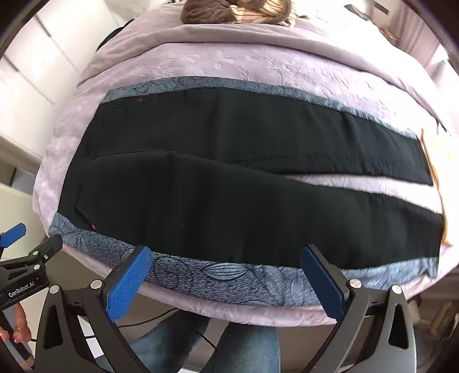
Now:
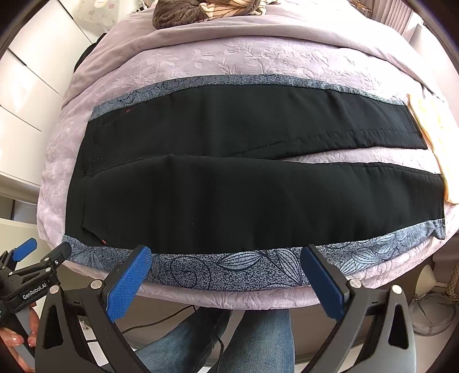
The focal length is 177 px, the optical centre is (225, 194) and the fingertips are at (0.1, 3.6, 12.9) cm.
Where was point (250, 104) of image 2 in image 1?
[262, 114]
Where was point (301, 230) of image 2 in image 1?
[292, 251]
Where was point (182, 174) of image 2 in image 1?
[181, 174]
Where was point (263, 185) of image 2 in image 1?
[261, 198]
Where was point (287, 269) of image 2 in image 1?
[271, 288]
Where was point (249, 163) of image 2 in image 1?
[251, 174]
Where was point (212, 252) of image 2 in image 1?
[197, 257]
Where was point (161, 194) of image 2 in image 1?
[157, 190]
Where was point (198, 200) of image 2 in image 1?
[193, 203]
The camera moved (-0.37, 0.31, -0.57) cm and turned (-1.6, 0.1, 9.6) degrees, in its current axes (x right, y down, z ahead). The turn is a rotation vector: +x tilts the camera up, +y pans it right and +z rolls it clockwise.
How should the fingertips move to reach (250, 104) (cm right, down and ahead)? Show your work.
Same point in image 1: (262, 114)
Lens distortion: too large to triangulate
Depth by eye ≈ 25.1 cm
Right of the camera ≈ 3.9 cm
Down from the camera ≈ -14.2 cm
From the fingertips = (right, down, depth) - fingertips = (3.9, -14.2, 25.1) - (0.1, 3.6, 12.9) = (3.8, -17.8, 12.2) cm
Between the fingers? no
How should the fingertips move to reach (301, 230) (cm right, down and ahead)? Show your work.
Same point in image 1: (292, 251)
Lens distortion: small
Without the rotation = (292, 251) rotated by (1.6, -0.1, -9.6) degrees = (299, 234)
Disparity in y = 234 - 230 = 4 px, too small to triangulate
Depth by eye ≈ 18.1 cm
Right of the camera ≈ 8.5 cm
Down from the camera ≈ 4.1 cm
From the fingertips = (right, down, depth) - fingertips = (8.5, 4.1, 18.1) - (0.1, 3.6, 12.9) = (8.4, 0.5, 5.2) cm
Between the fingers? no
